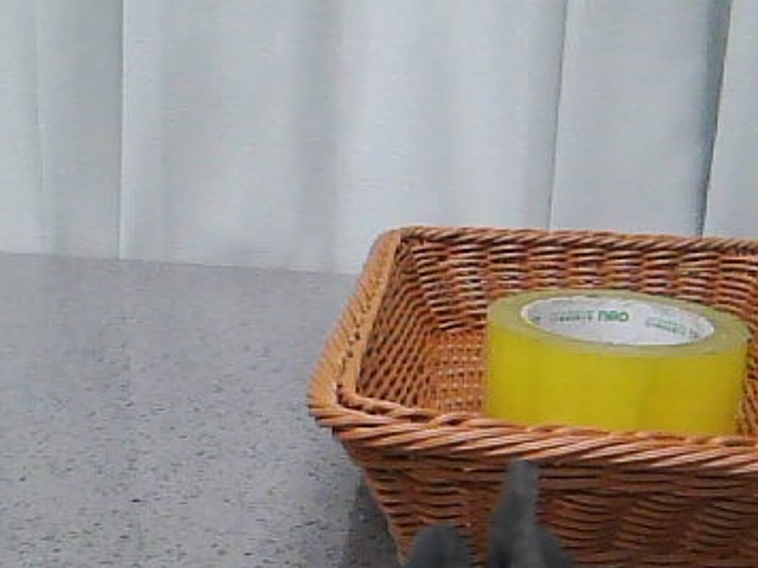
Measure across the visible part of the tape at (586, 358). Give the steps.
Actual size ≈ 10.4 cm
Edge pixels: (485, 352), (745, 367)
Size in pixels = √((745 − 485)² + (367 − 352)²) = 260 px
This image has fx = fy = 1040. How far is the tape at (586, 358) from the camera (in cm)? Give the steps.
Depth = focal length × actual size ÷ size in pixels = 1040 × 10.4 ÷ 260 = 41.6 cm
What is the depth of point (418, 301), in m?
0.584
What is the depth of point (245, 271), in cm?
77.7
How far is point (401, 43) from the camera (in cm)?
73.5
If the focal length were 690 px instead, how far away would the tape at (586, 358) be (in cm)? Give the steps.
Depth = focal length × actual size ÷ size in pixels = 690 × 10.4 ÷ 260 = 27.6 cm
